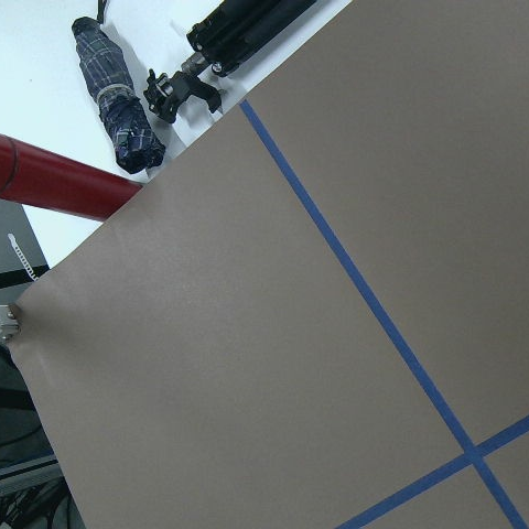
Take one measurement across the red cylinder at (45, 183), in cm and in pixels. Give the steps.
Real size ~ 6.2 cm
Endpoints: (37, 207), (56, 155)
Size in pixels = sqrt((56 - 37)**2 + (207 - 155)**2) = 55 px
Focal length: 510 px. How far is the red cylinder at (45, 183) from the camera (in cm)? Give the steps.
Distance = focal length * real size / size in pixels = 510 * 6.2 / 55 = 57.5 cm
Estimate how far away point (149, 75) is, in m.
0.66
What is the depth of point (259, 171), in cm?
51.7
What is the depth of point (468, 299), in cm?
43.3
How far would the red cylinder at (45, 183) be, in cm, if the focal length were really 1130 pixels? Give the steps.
Distance = focal length * real size / size in pixels = 1130 * 6.2 / 55 = 127.4 cm
